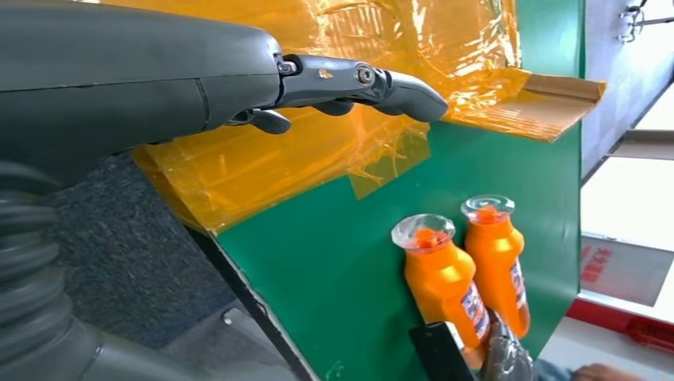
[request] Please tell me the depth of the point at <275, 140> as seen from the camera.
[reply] approximately 11 inches
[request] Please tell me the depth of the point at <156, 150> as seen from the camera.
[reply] approximately 9 inches
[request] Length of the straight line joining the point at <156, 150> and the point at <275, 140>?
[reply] approximately 3 inches
